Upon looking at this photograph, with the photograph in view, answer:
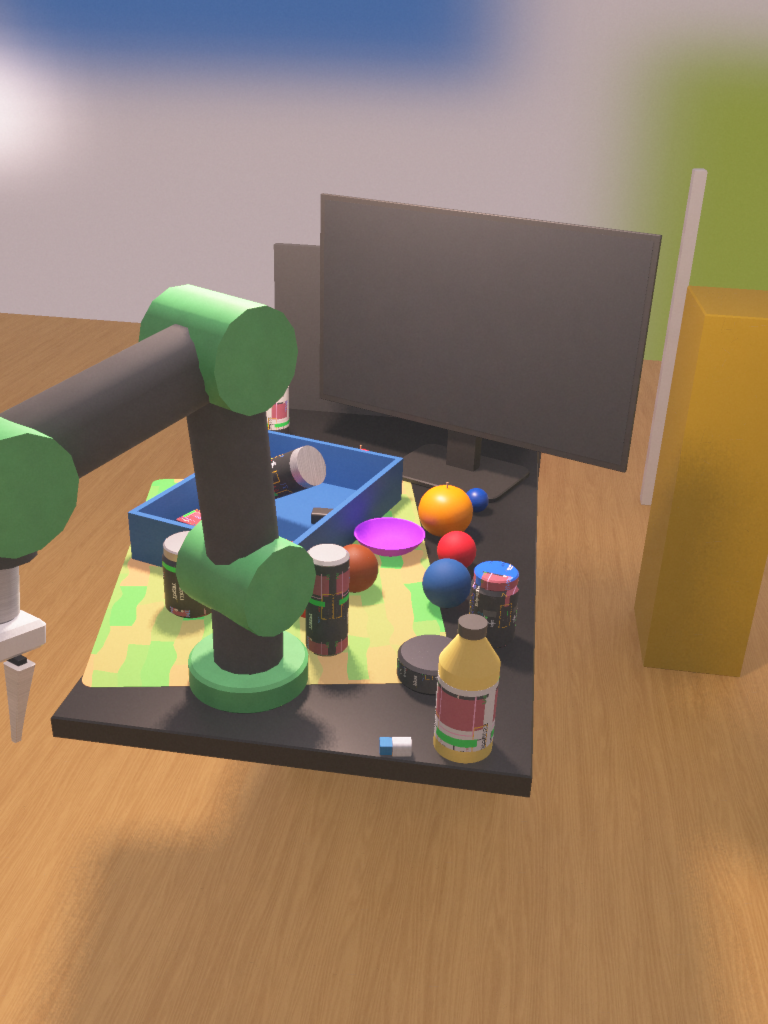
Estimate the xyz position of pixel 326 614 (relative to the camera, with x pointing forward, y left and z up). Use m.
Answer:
(1.177, 0.069, -0.124)

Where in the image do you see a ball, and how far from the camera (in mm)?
[457, 548], 1387 mm

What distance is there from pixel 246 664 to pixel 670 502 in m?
1.81

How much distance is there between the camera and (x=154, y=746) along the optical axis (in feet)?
3.54

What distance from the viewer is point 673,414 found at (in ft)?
8.94

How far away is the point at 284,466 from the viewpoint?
143.3 cm

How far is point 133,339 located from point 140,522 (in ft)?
15.21

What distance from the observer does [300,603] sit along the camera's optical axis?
3.596 feet

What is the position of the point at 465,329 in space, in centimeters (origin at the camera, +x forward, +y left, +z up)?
(162.6, -13.6, 30.4)

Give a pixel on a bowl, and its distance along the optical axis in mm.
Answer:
(389, 536), 1499 mm

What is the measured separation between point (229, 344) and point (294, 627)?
47.8 centimetres

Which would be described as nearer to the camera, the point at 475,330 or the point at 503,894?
the point at 475,330

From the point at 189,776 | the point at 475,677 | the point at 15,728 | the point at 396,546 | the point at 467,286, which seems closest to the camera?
the point at 15,728

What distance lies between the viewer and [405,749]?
1.03 meters

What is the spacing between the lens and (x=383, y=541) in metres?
1.49

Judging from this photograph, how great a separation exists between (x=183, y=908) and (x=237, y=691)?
1.13m

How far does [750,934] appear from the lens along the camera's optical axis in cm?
198.6

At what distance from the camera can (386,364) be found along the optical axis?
1735mm

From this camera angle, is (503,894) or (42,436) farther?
(503,894)
